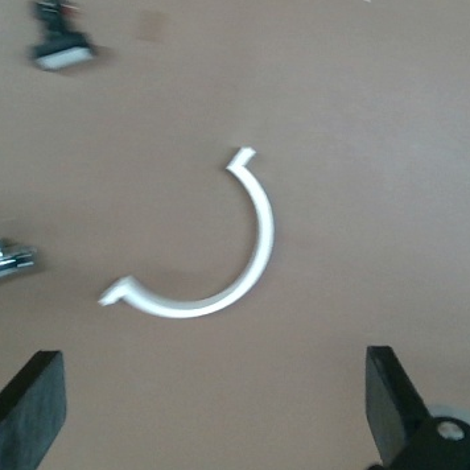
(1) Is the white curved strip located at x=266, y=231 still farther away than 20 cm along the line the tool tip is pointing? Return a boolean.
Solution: True
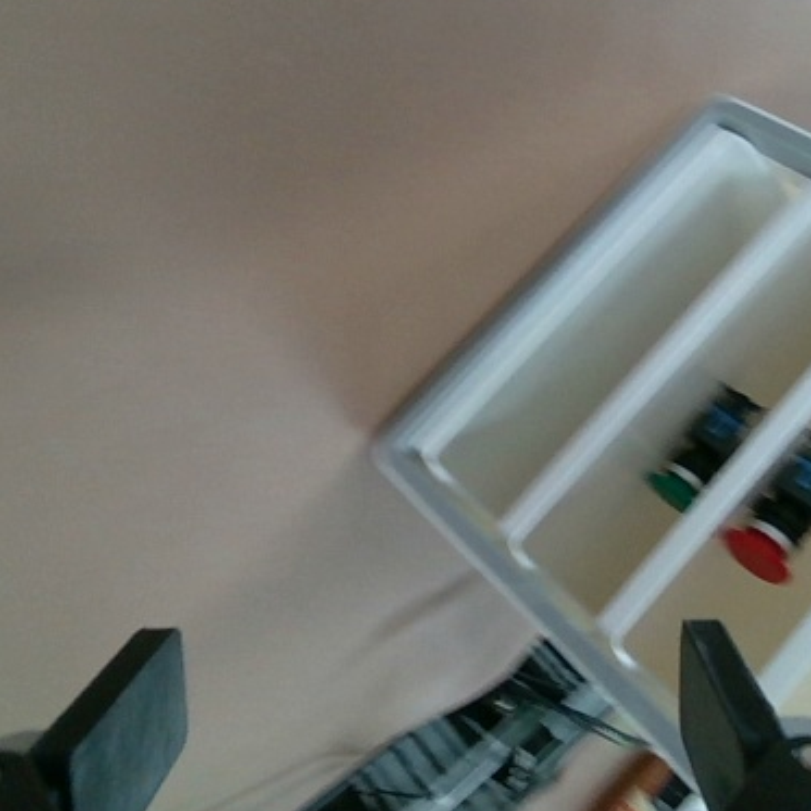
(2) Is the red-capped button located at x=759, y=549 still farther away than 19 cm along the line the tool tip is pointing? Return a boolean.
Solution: True
